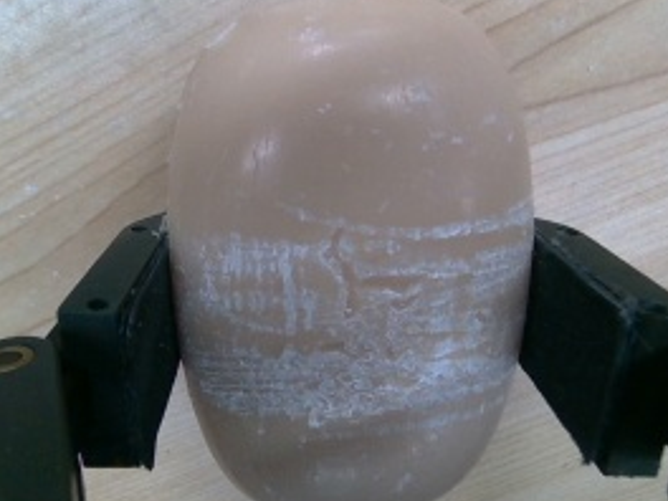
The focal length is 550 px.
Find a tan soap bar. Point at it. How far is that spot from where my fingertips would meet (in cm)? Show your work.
Where the fingertips would meet: pixel (337, 282), depth ≈ 11.4 cm
Tan soap bar: pixel (352, 206), depth ≈ 6.4 cm
Ahead = object depth − fingertip depth = 6.4 − 11.4 = -5.0 cm
Right of the fingertips ≈ -0.2 cm
Down from the fingertips ≈ -1.2 cm
Distance = √(ahead² + right² + down²) = √((-5.0)² + (-0.2)² + (-1.2)²) = 5.1 cm
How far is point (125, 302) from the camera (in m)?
0.067
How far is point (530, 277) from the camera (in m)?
0.082
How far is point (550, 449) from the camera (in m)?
0.140
